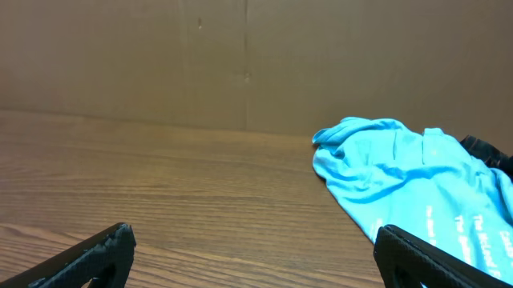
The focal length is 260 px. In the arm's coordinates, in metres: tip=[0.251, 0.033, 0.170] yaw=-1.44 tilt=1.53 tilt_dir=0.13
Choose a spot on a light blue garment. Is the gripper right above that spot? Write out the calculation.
Light blue garment: pixel (406, 181)
Where the gripper would land: below the picture
Gap right in the picture ≈ 0.231 m
Gap up in the picture ≈ 0.250 m
Picture right, in the arm's axes = (cos(yaw), sin(yaw)) = (cos(-1.44), sin(-1.44)) = (0.130, -0.991)
Picture up, in the arm's axes = (-sin(yaw), cos(yaw)) = (0.991, 0.130)
Move = gap right × picture right + gap up × picture up = 0.231 × (0.130, -0.991) + 0.250 × (0.991, 0.130) = (0.278, -0.196) m
Target = tip + move = (0.251, 0.033) + (0.278, -0.196) = (0.529, -0.163) m
Length of the move = √(0.278² + (-0.196)²) = 0.340 m
Lined up (within 0.02 m)? 0.340 ≥ 0.02, so no
